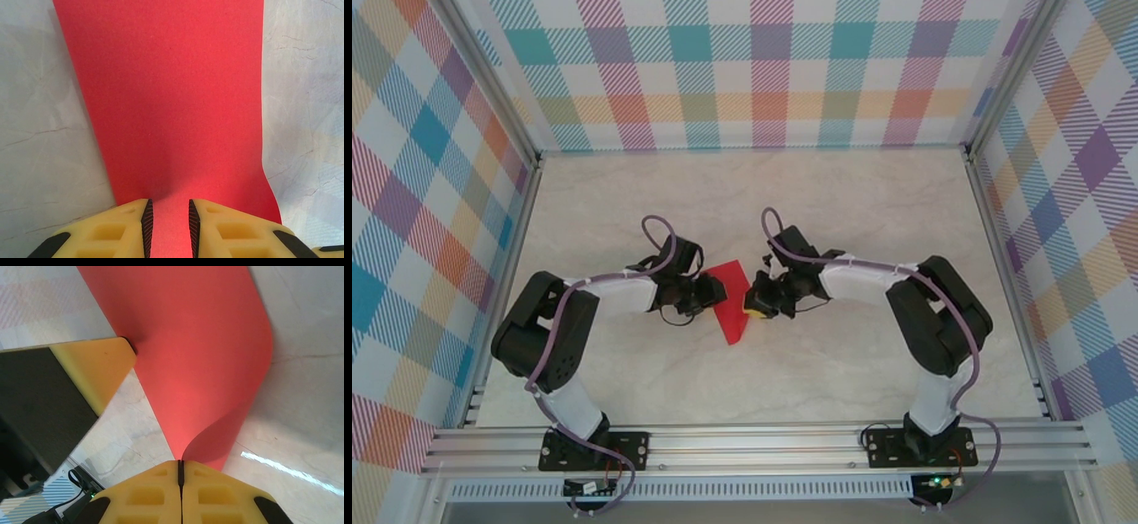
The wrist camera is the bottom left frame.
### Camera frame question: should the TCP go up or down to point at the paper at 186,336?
Up.

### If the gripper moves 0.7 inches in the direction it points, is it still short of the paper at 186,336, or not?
Yep.

